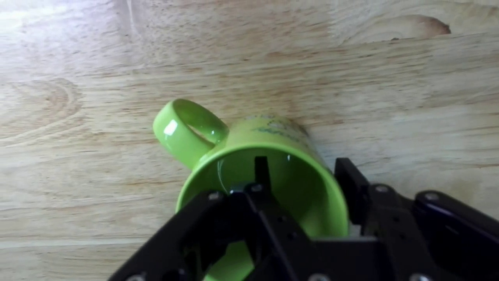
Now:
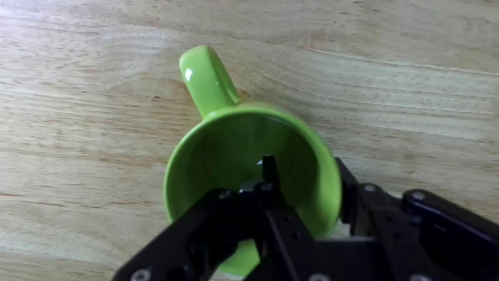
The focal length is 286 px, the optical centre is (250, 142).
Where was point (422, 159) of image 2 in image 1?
out of view
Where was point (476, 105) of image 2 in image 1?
out of view
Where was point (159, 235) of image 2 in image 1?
on the gripper
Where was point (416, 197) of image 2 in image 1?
on the gripper
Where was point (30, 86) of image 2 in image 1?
[258, 60]
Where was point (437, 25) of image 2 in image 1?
out of view
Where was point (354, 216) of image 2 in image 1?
on the gripper
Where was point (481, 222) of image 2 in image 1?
on the gripper
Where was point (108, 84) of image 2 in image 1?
[340, 38]
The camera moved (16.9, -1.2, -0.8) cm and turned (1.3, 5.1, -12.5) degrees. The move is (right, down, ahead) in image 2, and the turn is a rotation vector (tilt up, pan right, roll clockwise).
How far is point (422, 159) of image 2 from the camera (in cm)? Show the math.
Same point in image 1: out of view, so can't triangulate
Depth by eye ≈ 22.8 cm
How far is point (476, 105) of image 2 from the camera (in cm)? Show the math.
Same point in image 1: out of view, so can't triangulate
Depth by eye ≈ 21.8 cm
